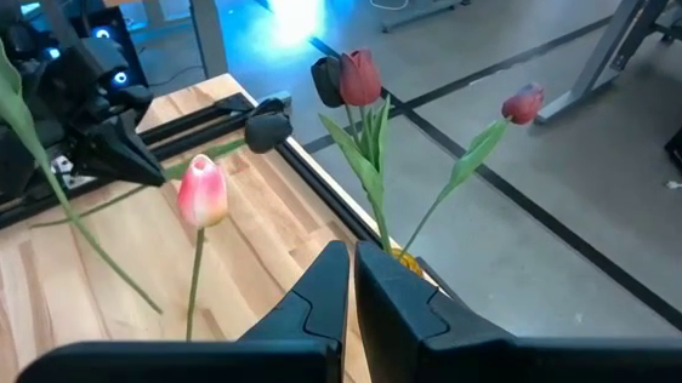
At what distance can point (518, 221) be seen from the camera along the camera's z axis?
1.71 meters

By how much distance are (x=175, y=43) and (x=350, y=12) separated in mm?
1259

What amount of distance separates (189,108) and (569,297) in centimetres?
146.0

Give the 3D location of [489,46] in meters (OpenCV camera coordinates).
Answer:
(0.976, -0.955, 2.641)

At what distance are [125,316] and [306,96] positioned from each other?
1.86 metres

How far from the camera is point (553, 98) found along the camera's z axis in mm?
2288

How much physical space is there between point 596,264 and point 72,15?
2.50 metres

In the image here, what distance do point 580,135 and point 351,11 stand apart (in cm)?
176.4

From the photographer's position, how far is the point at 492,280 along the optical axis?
1.51 meters

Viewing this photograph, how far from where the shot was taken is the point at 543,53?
8.537ft

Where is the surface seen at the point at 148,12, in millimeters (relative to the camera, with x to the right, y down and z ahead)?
(-1264, -1176, 2509)

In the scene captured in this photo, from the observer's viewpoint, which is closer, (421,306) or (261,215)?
(421,306)

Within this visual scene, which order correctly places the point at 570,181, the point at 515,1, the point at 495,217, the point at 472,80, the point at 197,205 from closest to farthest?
1. the point at 197,205
2. the point at 495,217
3. the point at 570,181
4. the point at 472,80
5. the point at 515,1

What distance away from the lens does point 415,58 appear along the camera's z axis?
2515mm

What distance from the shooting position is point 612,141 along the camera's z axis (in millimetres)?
2071

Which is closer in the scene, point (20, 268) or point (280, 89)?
point (20, 268)

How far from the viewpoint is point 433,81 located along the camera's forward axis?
2.36 metres

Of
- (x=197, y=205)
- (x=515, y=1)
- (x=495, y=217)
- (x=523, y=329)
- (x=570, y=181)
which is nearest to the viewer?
(x=197, y=205)

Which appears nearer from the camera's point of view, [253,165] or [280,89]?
[253,165]

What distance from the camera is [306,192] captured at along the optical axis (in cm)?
65.0

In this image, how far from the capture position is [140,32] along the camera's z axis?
2.49 m

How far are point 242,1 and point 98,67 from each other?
3.02 metres

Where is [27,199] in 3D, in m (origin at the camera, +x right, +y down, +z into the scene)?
(-0.496, 0.013, 0.590)
